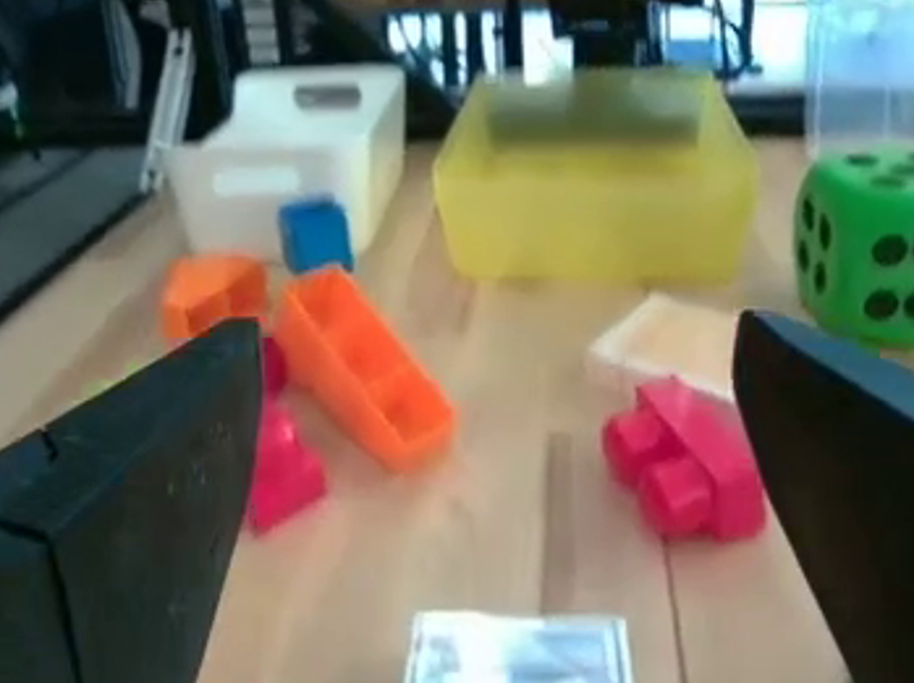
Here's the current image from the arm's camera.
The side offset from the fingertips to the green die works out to 20.4 centimeters to the right.
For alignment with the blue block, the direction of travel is left.
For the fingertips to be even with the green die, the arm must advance 27.3 centimeters.
